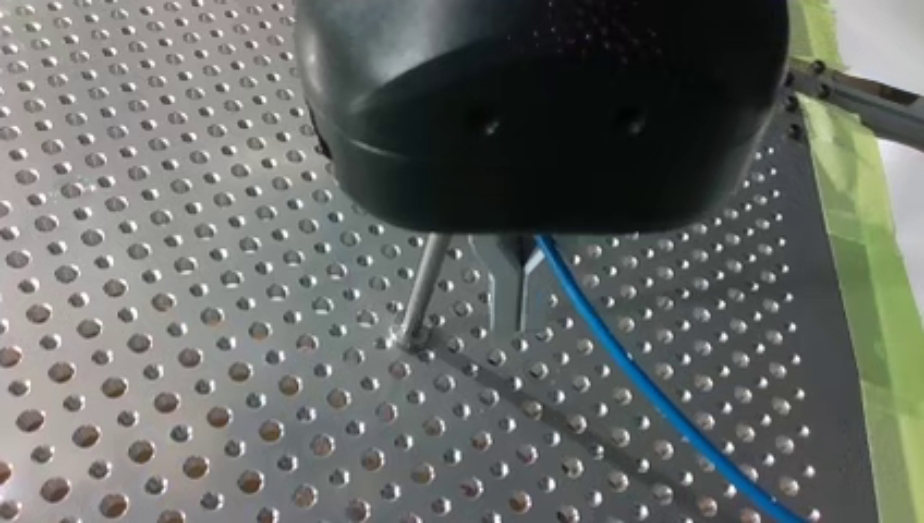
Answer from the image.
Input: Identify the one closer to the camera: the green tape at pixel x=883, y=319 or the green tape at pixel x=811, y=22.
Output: the green tape at pixel x=883, y=319
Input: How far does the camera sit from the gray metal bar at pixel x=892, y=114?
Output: 49.6 centimeters
